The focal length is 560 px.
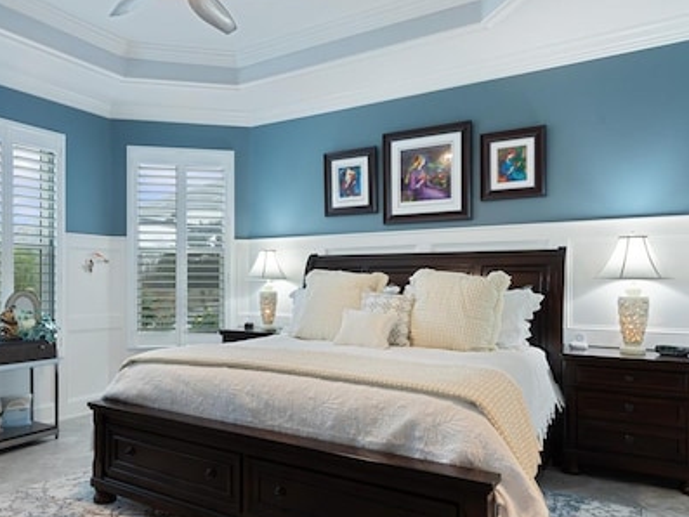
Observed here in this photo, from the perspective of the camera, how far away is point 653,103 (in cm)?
398

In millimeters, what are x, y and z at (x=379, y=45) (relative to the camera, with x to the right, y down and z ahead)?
(246, -1590, 4342)

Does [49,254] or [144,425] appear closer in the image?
[144,425]

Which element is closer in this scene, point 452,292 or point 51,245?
point 452,292

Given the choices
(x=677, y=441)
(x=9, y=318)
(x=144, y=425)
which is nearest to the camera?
(x=144, y=425)

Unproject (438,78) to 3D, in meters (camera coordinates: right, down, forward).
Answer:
(0.75, -1.45, 4.73)

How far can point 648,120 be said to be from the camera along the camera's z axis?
3982 millimetres

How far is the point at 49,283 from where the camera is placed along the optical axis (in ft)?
15.4

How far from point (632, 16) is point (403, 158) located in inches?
71.9

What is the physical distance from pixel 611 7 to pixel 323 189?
2.58 meters

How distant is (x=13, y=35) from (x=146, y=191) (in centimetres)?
178

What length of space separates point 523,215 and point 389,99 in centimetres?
156

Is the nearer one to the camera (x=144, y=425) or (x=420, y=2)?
(x=144, y=425)

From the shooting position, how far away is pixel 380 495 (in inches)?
82.4

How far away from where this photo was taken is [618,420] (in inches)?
137

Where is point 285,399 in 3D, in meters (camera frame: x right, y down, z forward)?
(-0.27, 0.64, 2.46)

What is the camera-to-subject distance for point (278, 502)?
2.34m

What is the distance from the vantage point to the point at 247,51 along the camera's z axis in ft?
15.9

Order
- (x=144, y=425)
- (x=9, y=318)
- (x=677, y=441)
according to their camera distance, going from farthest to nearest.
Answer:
(x=9, y=318)
(x=677, y=441)
(x=144, y=425)

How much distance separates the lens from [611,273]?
3.78m

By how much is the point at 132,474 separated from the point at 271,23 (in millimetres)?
3385

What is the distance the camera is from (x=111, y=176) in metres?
5.27

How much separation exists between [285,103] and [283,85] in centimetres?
37
